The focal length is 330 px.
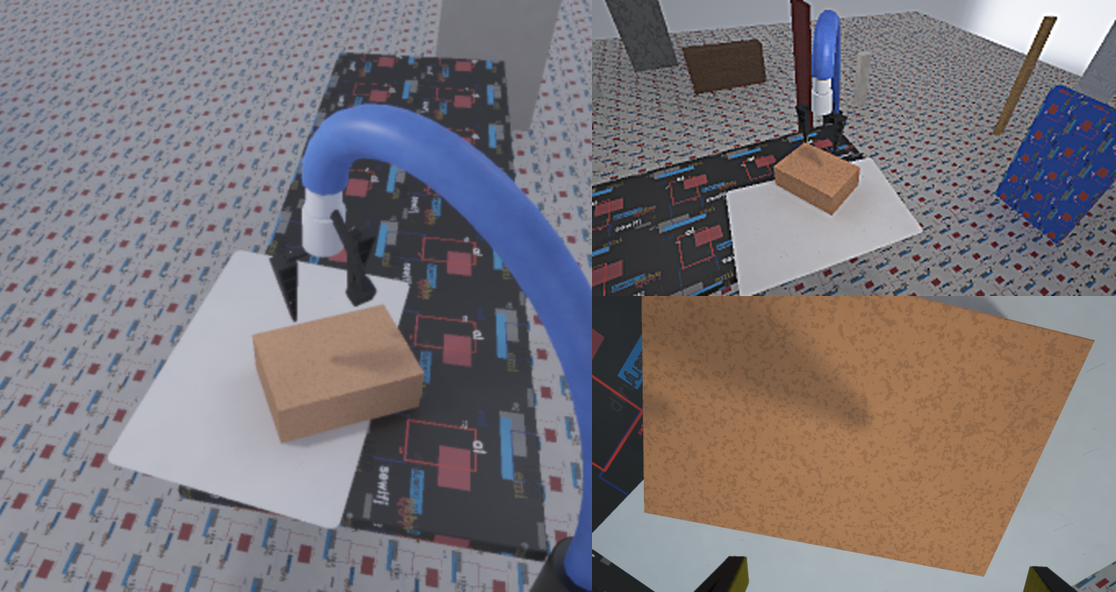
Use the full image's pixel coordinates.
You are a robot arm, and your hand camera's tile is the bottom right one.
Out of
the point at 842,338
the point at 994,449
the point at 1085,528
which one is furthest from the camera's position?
the point at 1085,528

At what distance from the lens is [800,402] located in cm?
18.4

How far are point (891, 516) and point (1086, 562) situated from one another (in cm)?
24.6

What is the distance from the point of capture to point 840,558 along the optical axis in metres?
0.33

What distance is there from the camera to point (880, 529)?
0.21 meters

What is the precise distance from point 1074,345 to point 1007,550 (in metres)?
0.22

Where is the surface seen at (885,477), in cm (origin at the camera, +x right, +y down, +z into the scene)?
(1.9, 2.1, 20.0)

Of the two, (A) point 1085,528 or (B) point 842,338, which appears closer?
(B) point 842,338

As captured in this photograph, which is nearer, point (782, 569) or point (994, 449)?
point (994, 449)

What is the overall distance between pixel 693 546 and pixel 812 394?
0.771ft

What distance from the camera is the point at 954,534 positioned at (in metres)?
0.21

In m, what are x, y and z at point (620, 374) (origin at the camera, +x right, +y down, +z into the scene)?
(-0.188, -0.056, 0.264)

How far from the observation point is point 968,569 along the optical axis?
0.23m

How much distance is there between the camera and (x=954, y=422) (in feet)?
0.61

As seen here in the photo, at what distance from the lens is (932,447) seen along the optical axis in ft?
0.63

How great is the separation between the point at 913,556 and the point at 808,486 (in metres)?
0.09

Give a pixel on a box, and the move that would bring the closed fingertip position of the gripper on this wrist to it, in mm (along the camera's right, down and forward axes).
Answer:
(849, 420), offset (-13, -55, 83)

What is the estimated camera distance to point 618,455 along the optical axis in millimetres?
290
